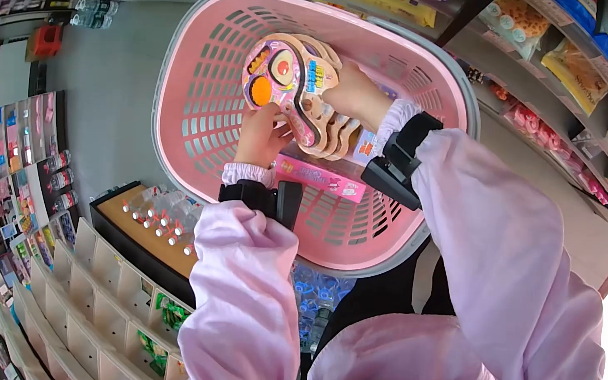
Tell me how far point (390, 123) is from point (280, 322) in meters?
0.205

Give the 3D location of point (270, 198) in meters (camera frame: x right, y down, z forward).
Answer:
(-0.042, 0.011, 0.323)

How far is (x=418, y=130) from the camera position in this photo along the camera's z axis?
197 mm

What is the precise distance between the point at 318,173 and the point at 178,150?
0.237 meters

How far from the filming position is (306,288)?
3.331 feet

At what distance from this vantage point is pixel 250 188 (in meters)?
0.300

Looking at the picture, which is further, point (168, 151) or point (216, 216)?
point (168, 151)

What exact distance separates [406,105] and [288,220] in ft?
0.634

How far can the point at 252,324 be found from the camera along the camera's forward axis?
215mm

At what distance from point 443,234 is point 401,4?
1.685 ft

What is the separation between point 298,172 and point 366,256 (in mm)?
194

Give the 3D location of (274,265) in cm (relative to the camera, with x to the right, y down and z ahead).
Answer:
(-2.9, 7.2, 23.7)

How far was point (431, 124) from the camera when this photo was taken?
0.189 m

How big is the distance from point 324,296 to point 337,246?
2.255 feet

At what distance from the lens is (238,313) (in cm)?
21.6

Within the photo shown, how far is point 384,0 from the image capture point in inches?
16.62

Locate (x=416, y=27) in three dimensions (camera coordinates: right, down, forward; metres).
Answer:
(0.243, -0.374, 0.456)

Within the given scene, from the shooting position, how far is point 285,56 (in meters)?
0.375

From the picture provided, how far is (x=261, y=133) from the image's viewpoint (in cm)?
33.1
